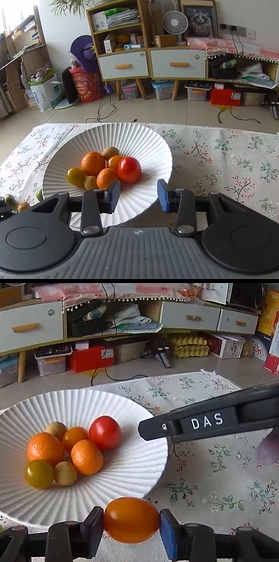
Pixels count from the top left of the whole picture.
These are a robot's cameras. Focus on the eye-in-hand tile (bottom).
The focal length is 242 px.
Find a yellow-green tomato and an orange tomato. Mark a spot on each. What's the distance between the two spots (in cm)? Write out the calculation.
Yellow-green tomato: pixel (38, 473), depth: about 21.3 cm
Orange tomato: pixel (131, 520), depth: about 13.4 cm
Gap across the image: about 8.8 cm
Depth gap = 21.3 - 13.4 = 7.9 cm
Straight-line distance = sqrt(gap across the image^2 + depth gap^2) = sqrt(8.8^2 + 7.9^2) = 11.8 cm
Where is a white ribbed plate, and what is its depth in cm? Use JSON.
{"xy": [9, 489], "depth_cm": 20.7}
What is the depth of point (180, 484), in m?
0.266
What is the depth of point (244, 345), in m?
1.601
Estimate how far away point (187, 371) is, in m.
1.284
